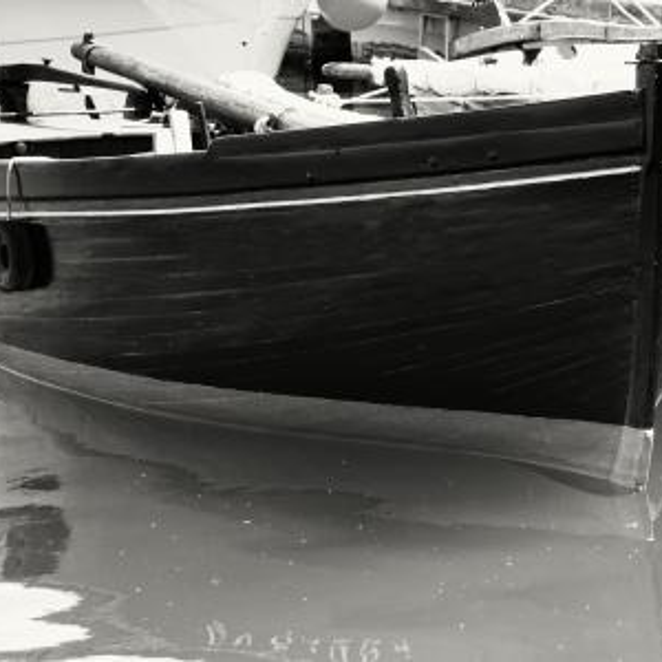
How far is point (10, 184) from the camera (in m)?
8.078
